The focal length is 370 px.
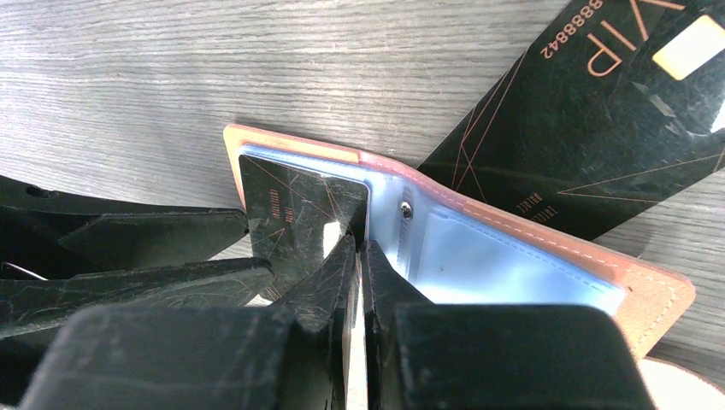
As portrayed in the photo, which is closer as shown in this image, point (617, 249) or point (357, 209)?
point (617, 249)

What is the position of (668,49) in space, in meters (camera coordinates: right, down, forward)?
(0.068, -0.035, 0.082)

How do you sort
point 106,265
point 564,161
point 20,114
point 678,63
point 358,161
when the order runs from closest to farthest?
point 678,63
point 564,161
point 358,161
point 106,265
point 20,114

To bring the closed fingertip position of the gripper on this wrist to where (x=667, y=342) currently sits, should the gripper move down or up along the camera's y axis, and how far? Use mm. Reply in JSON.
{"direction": "down", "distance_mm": 28}

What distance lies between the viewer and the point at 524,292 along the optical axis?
113 mm

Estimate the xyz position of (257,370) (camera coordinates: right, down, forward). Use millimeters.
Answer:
(-9, 14, 32)

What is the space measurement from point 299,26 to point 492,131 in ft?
0.228

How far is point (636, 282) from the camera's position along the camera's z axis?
99mm

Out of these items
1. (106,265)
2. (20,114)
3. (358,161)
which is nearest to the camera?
(358,161)

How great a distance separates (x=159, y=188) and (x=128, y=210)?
0.195 feet

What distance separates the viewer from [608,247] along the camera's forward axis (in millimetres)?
111

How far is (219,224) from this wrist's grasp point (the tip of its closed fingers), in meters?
0.069

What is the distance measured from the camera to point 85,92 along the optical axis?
7.51 inches

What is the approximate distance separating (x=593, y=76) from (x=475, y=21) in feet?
0.106

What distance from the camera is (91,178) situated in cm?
23.8

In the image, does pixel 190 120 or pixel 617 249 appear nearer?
pixel 617 249

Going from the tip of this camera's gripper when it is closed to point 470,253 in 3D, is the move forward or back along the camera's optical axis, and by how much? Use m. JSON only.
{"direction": "back", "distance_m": 0.032}

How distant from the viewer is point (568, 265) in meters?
0.102

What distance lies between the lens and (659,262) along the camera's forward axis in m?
0.106

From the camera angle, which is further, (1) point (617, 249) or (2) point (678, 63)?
(1) point (617, 249)

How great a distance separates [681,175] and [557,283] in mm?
41

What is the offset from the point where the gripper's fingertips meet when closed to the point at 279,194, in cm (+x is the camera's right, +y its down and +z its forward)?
(-3.2, -2.2, 0.2)

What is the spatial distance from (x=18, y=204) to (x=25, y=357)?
5.3 cm

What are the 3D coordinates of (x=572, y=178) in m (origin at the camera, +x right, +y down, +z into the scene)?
(0.059, -0.008, 0.105)

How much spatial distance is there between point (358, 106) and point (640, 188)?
8.5cm

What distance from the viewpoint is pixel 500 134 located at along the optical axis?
4.22 inches

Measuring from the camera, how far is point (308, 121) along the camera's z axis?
0.137 meters
